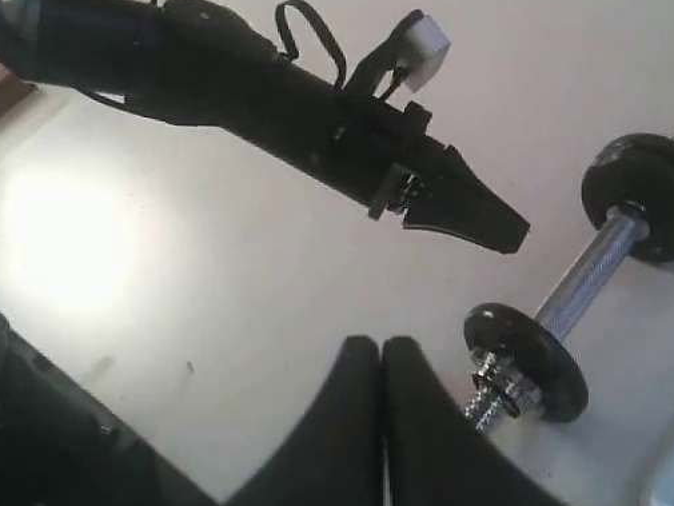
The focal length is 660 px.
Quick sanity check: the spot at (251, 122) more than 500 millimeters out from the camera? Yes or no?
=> no
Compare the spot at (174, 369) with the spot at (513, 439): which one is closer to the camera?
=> spot at (513, 439)
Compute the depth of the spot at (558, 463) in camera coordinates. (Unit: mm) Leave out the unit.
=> 432
